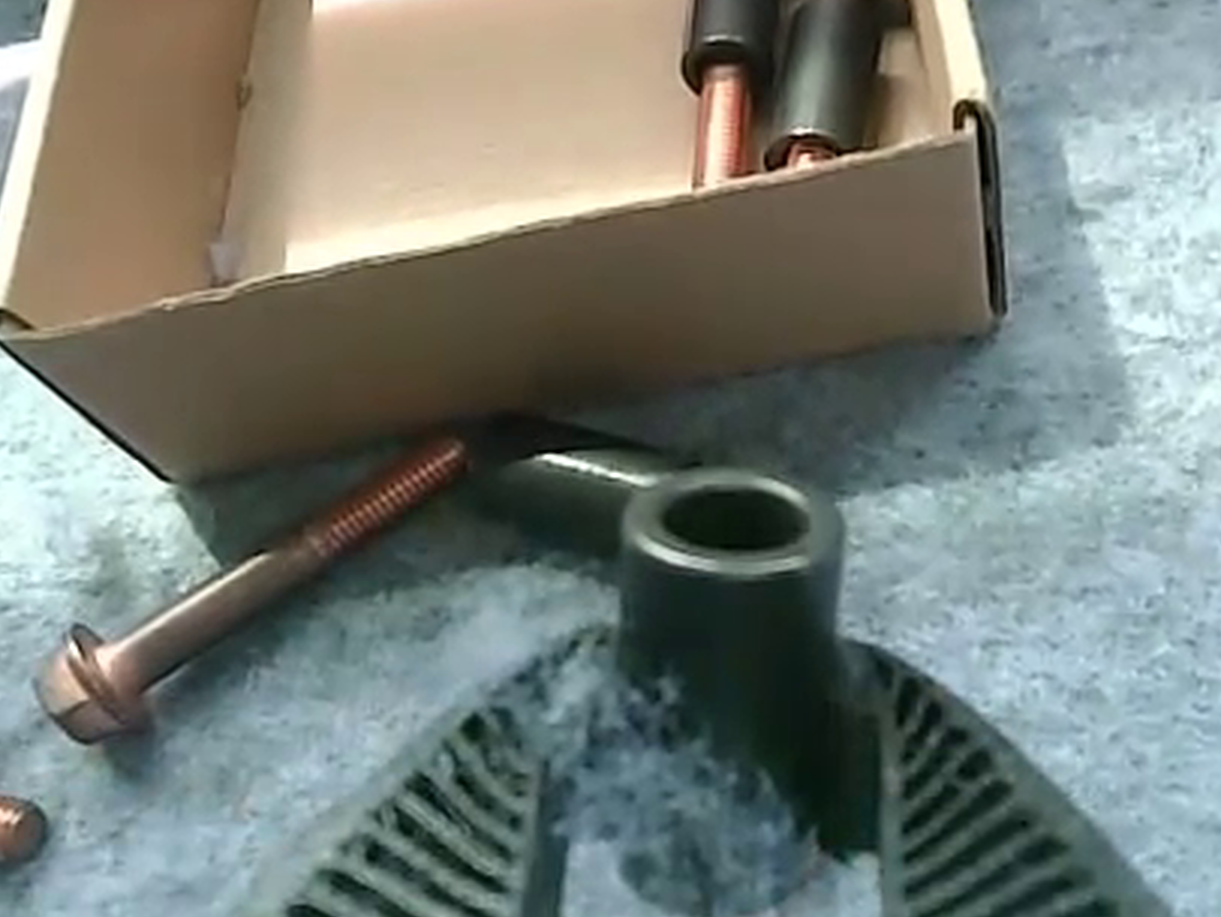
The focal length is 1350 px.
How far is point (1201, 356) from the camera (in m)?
0.22
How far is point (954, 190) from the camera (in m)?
0.20
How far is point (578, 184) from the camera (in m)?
0.26
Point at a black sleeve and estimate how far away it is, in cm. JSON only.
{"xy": [735, 608], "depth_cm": 10.2}
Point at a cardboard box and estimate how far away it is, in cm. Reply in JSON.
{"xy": [554, 308], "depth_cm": 21.0}
